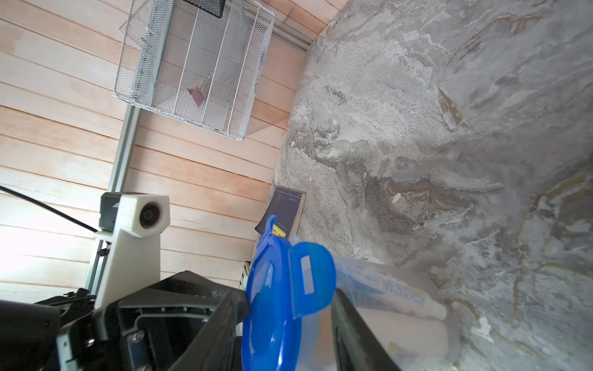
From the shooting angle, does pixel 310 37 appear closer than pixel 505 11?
No

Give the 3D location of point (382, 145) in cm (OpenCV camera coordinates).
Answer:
(11.0, -4.9, 27.7)

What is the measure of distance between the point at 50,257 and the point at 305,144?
2.492 ft

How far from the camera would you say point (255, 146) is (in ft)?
2.24

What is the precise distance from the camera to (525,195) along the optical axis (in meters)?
0.15

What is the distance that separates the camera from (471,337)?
15.7cm

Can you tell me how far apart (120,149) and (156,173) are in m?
0.10

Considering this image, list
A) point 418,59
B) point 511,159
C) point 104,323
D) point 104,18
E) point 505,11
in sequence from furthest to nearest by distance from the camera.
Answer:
1. point 104,18
2. point 418,59
3. point 505,11
4. point 511,159
5. point 104,323

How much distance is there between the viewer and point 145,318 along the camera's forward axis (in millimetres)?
136

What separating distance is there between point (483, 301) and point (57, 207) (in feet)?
2.85

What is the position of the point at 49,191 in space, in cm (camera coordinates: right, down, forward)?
(-66.3, 1.6, 52.2)

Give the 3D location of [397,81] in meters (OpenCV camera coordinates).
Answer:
(0.130, -0.127, 0.278)

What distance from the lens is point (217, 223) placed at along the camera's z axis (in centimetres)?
68.3

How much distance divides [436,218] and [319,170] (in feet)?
0.79

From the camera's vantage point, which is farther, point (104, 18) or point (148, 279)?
point (104, 18)

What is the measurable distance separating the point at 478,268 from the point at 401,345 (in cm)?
7.8

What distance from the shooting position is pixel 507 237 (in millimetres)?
152

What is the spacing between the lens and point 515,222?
0.15m

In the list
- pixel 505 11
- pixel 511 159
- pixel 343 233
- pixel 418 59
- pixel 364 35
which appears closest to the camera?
pixel 511 159

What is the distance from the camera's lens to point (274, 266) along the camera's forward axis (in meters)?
0.13

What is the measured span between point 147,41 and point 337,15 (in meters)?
0.48

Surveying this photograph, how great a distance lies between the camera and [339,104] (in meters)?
0.40

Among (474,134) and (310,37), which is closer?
(474,134)
